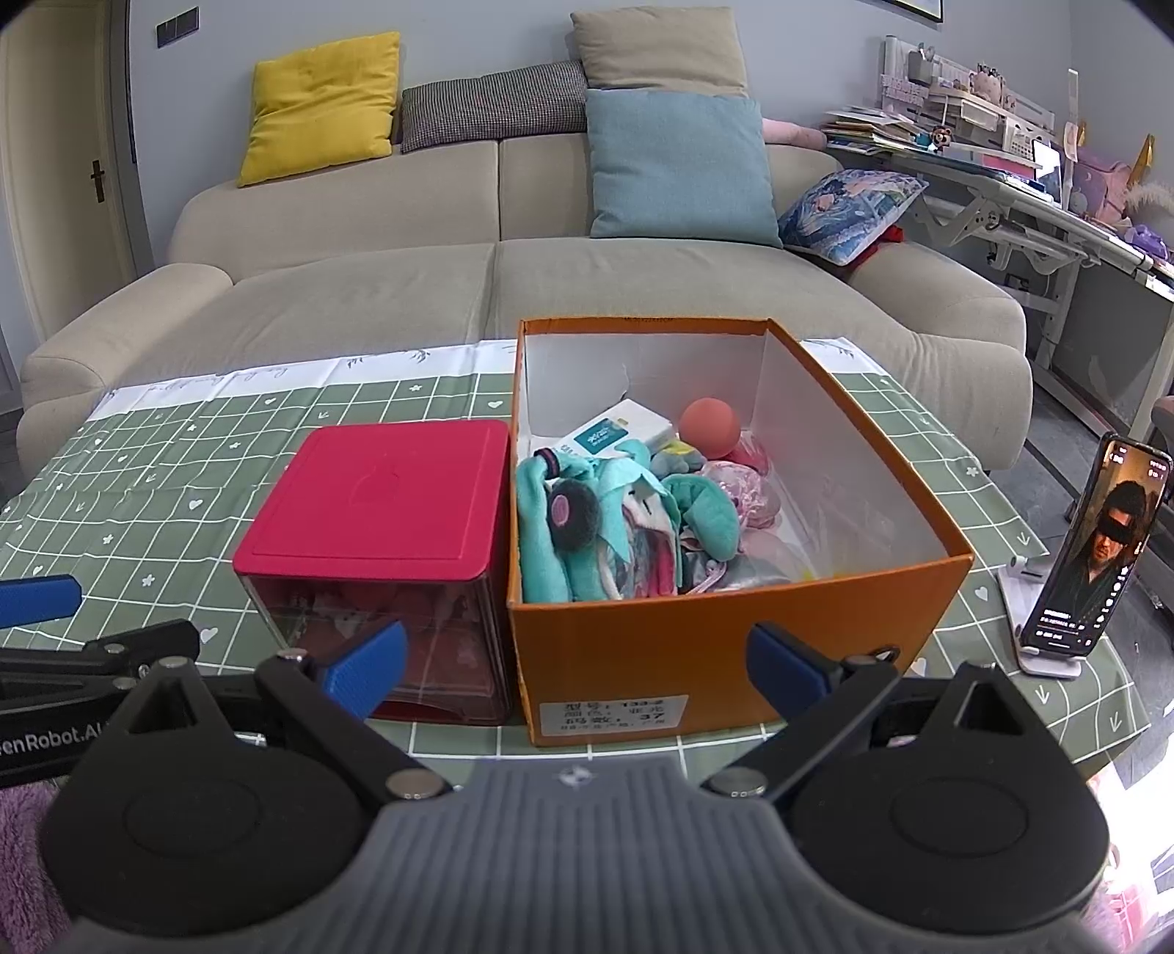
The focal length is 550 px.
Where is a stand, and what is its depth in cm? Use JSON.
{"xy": [1021, 581], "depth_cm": 32.1}
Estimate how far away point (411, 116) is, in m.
1.10
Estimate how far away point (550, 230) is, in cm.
119.2
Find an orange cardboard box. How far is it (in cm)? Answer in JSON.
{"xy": [633, 667], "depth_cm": 21.6}
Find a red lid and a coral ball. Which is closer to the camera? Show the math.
Red lid: at (373, 501), depth ≈ 23.4 cm
Coral ball: at (711, 425), depth ≈ 42.4 cm
Depths: 23.4 < 42.4
Closer: red lid
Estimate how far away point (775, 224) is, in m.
1.09
